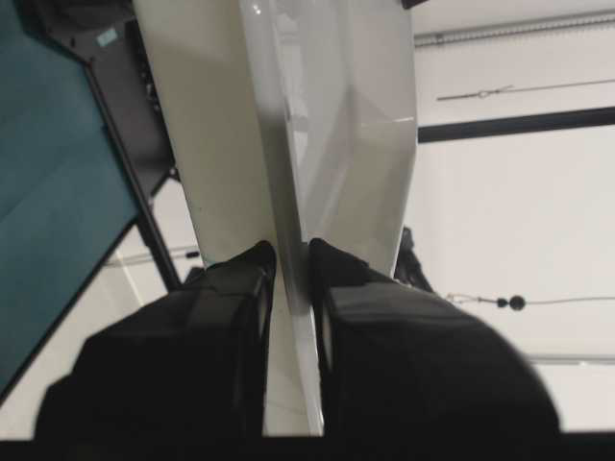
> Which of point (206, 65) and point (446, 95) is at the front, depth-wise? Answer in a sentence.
Point (206, 65) is closer to the camera.
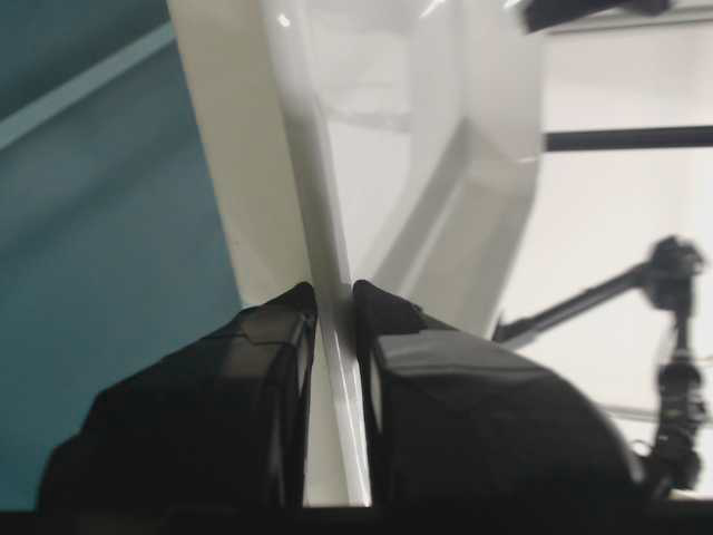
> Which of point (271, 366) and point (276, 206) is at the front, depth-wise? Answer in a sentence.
Point (271, 366) is closer to the camera.
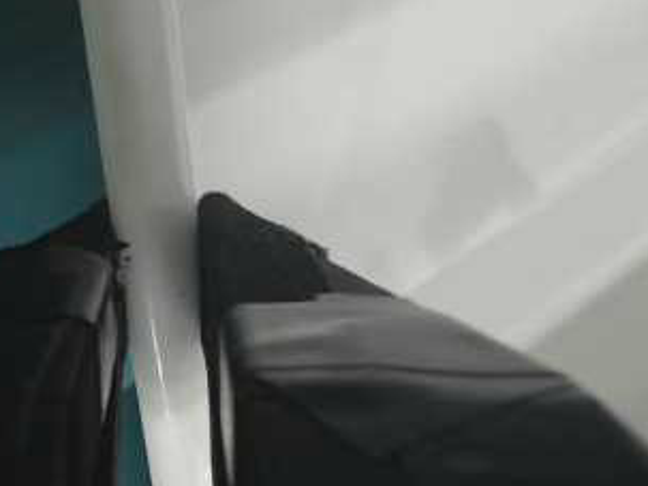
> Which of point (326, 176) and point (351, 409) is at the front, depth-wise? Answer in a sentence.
Point (351, 409) is closer to the camera.
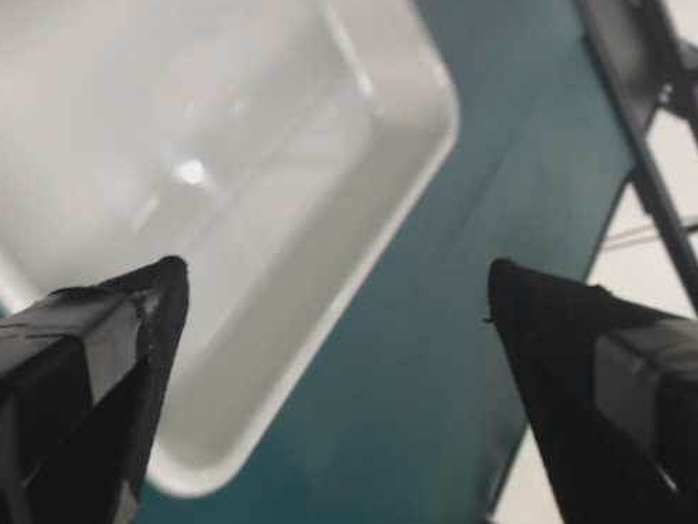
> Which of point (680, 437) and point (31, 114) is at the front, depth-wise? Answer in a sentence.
Point (680, 437) is closer to the camera.
